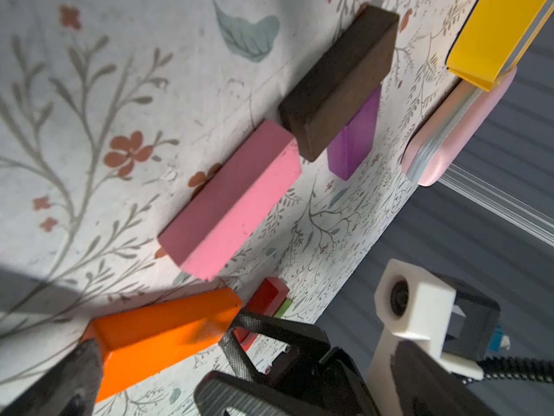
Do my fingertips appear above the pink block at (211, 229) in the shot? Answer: no
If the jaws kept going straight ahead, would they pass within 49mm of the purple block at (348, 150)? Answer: no
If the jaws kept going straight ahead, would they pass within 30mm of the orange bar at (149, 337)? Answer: no
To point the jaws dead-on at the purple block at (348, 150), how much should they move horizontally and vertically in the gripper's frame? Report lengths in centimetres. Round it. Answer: 5 right / 3 up
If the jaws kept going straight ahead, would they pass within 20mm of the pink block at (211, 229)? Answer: no
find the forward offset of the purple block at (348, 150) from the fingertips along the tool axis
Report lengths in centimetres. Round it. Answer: 9
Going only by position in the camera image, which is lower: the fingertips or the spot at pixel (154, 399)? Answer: the spot at pixel (154, 399)
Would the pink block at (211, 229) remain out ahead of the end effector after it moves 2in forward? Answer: no
